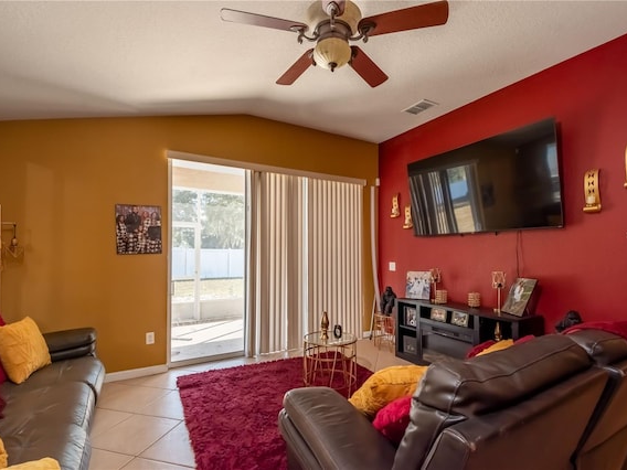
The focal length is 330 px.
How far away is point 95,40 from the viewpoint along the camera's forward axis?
6.63ft

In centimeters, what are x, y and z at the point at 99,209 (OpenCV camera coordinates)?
(-200, -24, 309)

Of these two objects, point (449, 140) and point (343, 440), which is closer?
point (343, 440)

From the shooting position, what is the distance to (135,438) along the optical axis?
86.1 inches

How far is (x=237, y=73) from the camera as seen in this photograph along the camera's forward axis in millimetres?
2705

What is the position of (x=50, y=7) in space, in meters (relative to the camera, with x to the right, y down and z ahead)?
(-1.37, -1.18, 1.71)

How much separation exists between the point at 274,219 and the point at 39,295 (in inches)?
91.0

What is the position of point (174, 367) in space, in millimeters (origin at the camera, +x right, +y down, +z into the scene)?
(-1446, 1388, 3447)

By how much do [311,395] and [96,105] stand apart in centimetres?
297

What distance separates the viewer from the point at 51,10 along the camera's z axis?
1733 mm

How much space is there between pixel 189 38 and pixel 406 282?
337 centimetres

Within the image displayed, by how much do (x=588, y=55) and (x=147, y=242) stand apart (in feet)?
13.6

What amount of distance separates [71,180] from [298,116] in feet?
7.81

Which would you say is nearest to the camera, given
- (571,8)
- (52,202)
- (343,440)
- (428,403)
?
(428,403)

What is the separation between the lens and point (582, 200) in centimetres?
265

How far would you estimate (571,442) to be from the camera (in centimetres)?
105

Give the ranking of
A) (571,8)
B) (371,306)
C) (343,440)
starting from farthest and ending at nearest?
(371,306), (571,8), (343,440)

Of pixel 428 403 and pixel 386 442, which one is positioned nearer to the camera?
pixel 428 403

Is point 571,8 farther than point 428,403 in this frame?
Yes

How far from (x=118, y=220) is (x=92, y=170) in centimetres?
51

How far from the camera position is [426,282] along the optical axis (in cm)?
387

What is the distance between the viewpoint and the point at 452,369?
861 millimetres

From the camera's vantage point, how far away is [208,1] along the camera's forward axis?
72.4 inches
